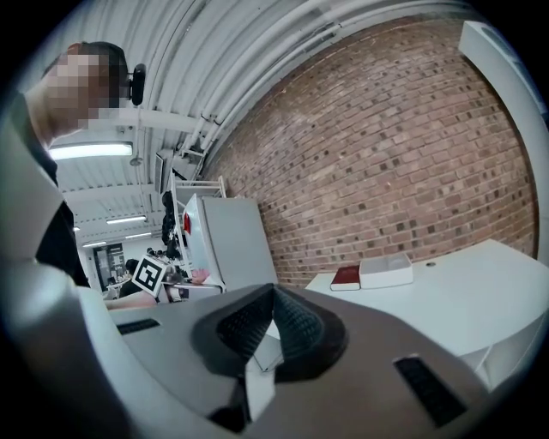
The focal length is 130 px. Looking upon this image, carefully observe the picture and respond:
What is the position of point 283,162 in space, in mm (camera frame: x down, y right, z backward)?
(-474, 63, -1026)

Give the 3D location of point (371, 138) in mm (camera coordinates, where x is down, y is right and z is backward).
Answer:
(-490, 576, -604)

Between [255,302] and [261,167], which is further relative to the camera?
[261,167]

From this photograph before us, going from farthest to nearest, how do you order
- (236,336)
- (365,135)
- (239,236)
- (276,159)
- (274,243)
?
(274,243) > (276,159) > (239,236) > (365,135) > (236,336)

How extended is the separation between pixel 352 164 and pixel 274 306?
878mm

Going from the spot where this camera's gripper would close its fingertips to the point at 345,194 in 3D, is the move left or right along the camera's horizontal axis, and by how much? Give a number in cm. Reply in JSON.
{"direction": "right", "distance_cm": 44.7}

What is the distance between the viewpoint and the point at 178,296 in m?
0.20

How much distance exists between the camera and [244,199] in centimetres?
107.4

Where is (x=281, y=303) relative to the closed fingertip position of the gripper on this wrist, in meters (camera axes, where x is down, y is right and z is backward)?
(0.013, 0.012, 0.016)

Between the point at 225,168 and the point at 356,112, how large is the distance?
61.55 inches

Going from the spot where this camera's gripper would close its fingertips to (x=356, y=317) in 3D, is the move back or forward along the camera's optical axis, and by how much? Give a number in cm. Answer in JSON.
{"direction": "back", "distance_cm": 5.3}

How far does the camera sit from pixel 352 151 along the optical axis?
68.7cm

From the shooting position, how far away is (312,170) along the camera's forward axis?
878mm

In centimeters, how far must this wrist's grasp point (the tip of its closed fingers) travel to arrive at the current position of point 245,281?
89.8

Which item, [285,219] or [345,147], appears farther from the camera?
[285,219]

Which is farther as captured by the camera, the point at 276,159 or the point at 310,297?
the point at 276,159

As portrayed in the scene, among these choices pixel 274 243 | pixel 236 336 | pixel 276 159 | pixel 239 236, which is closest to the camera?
pixel 236 336

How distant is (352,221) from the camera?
0.75 metres

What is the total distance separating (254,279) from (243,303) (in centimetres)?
97.0

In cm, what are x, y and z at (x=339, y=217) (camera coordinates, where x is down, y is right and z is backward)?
(-1.2, 41.5, -79.8)

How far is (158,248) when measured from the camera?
376.4 centimetres

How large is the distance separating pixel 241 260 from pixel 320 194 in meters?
0.73

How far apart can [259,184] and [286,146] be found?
0.44 meters

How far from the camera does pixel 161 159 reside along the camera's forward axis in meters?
1.45

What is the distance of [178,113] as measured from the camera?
1.16 metres

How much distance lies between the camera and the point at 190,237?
92.0cm

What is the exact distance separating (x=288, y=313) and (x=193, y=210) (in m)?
0.94
